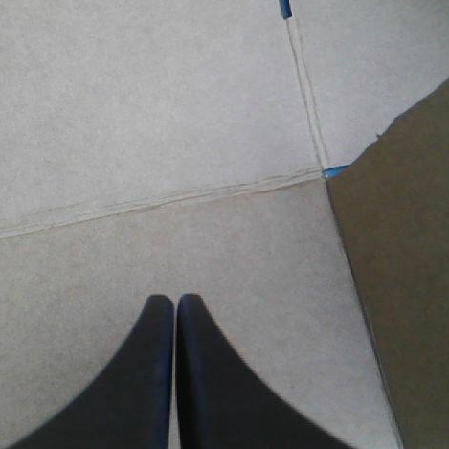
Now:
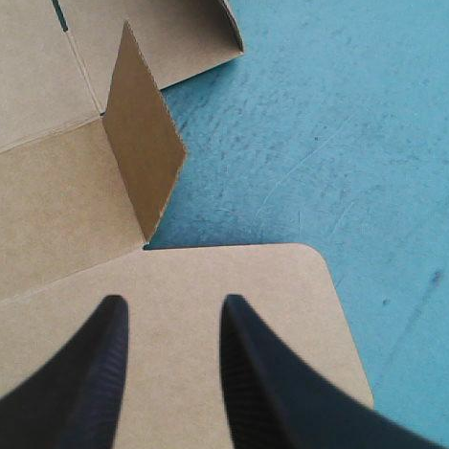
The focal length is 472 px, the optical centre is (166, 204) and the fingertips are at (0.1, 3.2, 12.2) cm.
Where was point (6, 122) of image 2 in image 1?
[159, 159]
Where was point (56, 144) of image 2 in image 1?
[235, 208]
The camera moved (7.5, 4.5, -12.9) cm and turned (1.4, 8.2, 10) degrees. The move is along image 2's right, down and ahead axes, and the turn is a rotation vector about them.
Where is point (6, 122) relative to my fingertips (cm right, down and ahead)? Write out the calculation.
Same point in image 1: (159, 159)
Lens distortion: small
Without the rotation = (159, 159) rotated by (-1.4, -8.2, -10) degrees = (84, 178)
Parallax in x = 84 − 6 = 78 px
Pixels from centre = 84 − 166 = -82 px
Depth = (focal length × move right − pixels from centre × move ahead) / parallax = (472 × 7.5 − (-82) × (-12.9)) / 78 = (3540 − 1057.8) / 78 = 2482.2 / 78 = 31.8 cm
Right of the camera = (x − centre x) × depth / focal length = (6 − 166) × 31.8 / 472 = -10.8 cm
Down from the camera = (y − centre y) × depth / focal length = (122 − 204) × 31.8 / 472 = -5.5 cm
From the fingertips = (right, down, depth) − fingertips = (-10.8, -5.5, 31.8) − (0.1, 3.2, 12.2) = (-10.9, -8.7, 19.6) cm
Would the fingertips close on that exact spot? no
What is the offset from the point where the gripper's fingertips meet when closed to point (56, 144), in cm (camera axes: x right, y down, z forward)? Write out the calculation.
Same point in image 1: (235, 208)
Lens distortion: small
Without the rotation = (235, 208) rotated by (-1.4, -8.2, -10) degrees = (168, 213)
Parallax in x = 168 − 56 = 112 px
Pixels from centre = 168 − 166 = 2 px
Depth = (focal length × move right − pixels from centre × move ahead) / parallax = (472 × 7.5 − 2 × (-12.9)) / 112 = (3540 − (-25.8)) / 112 = 3565.8 / 112 = 31.8 cm
Right of the camera = (x − centre x) × depth / focal length = (56 − 166) × 31.8 / 472 = -7.4 cm
Down from the camera = (y − centre y) × depth / focal length = (144 − 204) × 31.8 / 472 = -4.0 cm
From the fingertips = (right, down, depth) − fingertips = (-7.4, -4.0, 31.8) − (0.1, 3.2, 12.2) = (-7.5, -7.2, 19.6) cm
Would the fingertips close on that exact spot? no
